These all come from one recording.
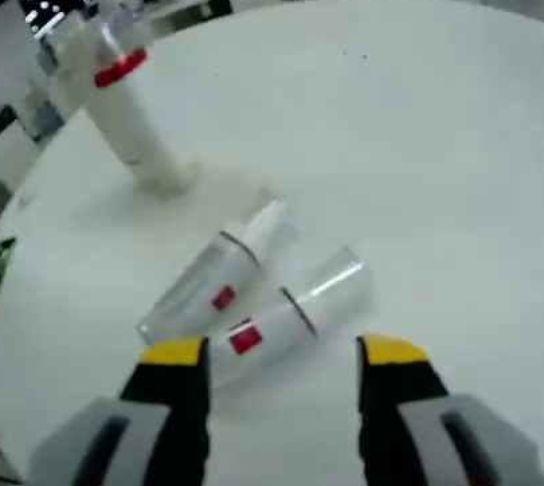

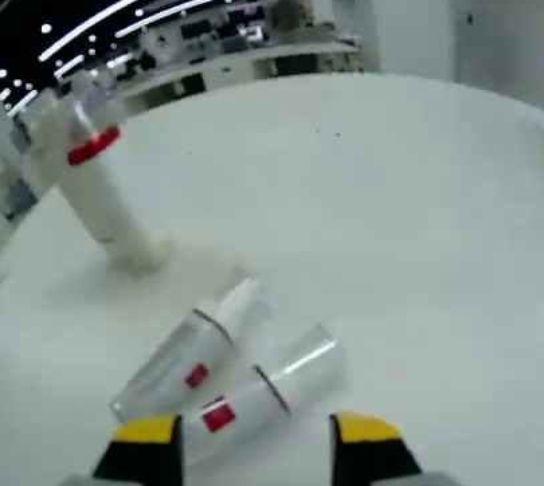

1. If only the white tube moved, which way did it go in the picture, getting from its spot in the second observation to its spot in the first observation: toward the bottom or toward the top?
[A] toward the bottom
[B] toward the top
B
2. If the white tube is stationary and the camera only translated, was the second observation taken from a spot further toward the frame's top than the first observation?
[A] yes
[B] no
A
